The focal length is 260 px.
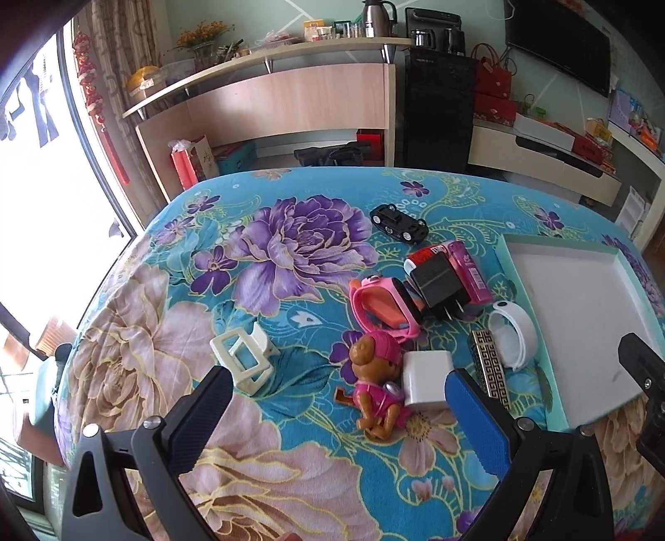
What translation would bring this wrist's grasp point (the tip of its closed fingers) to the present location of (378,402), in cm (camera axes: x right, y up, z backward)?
(2.9, -4.1, -3.5)

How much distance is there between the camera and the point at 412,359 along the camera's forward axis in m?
0.184

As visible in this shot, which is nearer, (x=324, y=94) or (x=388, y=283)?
(x=388, y=283)

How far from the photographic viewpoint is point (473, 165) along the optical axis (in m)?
1.210

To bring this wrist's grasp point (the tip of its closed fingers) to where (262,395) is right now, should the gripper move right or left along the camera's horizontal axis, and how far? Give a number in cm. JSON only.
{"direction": "left", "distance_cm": 6.2}

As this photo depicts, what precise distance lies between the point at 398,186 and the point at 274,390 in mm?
332

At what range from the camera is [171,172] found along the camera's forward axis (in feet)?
3.620

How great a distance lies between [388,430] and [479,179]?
43.3 centimetres

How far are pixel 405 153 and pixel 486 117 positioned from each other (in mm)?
565

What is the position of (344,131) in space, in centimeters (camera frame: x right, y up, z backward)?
(4.6, 100.5, -135.8)

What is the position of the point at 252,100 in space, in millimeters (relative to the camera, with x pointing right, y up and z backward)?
(-480, 1093, -1083)

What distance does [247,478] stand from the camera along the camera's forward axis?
15.1cm

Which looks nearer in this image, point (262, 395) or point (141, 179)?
point (262, 395)

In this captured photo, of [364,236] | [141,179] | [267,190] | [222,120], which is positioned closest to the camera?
[364,236]

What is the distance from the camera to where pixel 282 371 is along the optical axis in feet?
0.683

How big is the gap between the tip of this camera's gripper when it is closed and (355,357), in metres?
0.049

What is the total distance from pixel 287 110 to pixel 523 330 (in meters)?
1.491

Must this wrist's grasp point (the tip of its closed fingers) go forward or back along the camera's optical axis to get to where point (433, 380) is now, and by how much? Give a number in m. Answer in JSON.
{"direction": "forward", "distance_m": 0.040}

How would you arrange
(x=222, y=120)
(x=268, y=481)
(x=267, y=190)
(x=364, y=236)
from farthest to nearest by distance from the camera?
1. (x=222, y=120)
2. (x=267, y=190)
3. (x=364, y=236)
4. (x=268, y=481)

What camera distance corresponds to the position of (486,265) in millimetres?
269

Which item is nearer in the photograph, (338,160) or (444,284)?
(444,284)

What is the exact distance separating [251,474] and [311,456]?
0.168ft

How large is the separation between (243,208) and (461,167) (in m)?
1.211

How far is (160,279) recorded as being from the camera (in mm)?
281

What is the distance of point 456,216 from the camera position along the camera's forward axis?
318mm

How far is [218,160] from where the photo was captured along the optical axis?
125.0cm

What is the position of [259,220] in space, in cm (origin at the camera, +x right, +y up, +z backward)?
(-11.2, 10.5, -34.6)
